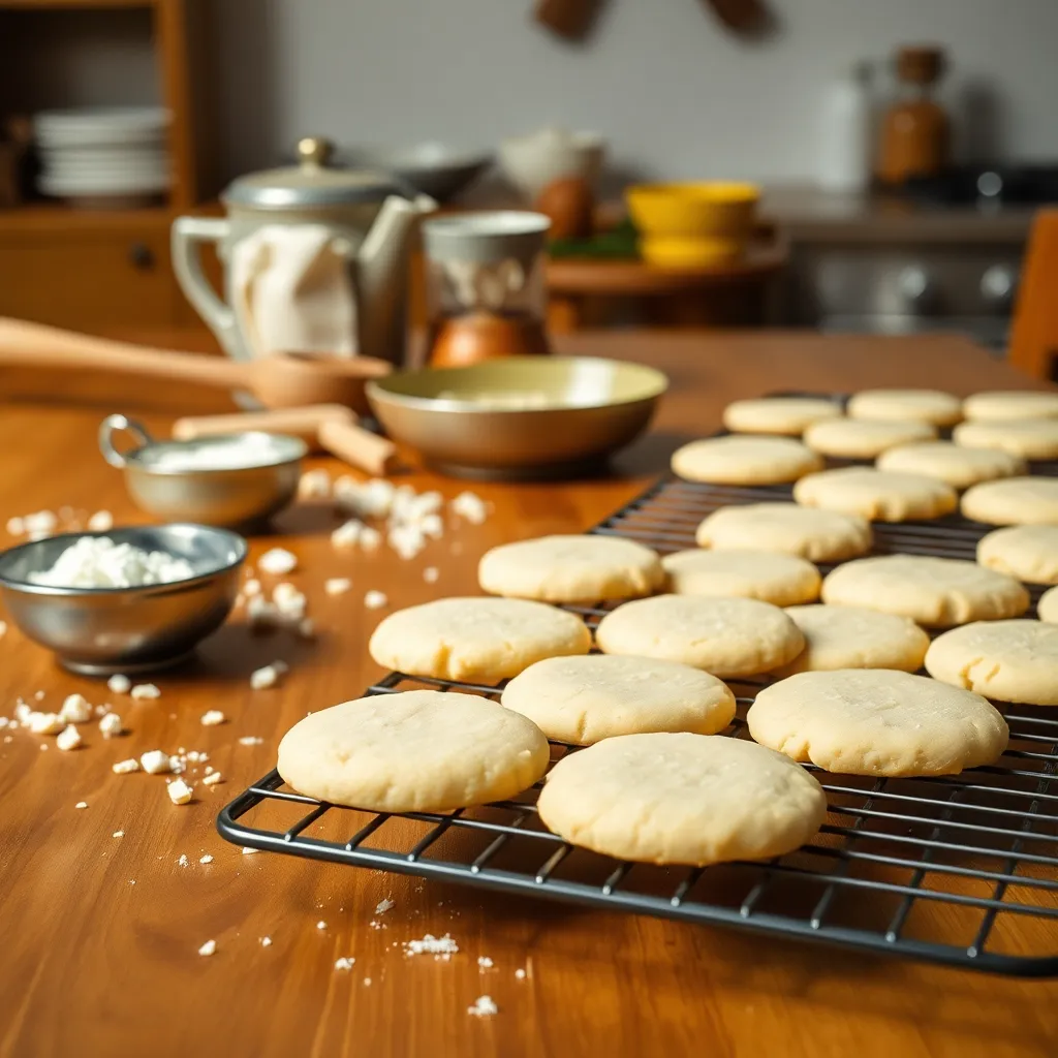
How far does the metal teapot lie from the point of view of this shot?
It's roughly 153 centimetres from the lens.
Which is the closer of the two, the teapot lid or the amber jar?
The closer one is the teapot lid.
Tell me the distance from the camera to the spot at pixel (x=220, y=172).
Maybe 292 centimetres.
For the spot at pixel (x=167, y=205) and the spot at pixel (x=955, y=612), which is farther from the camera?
The spot at pixel (x=167, y=205) lies farther out.
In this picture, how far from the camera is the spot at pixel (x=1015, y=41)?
I'd say 286 centimetres.
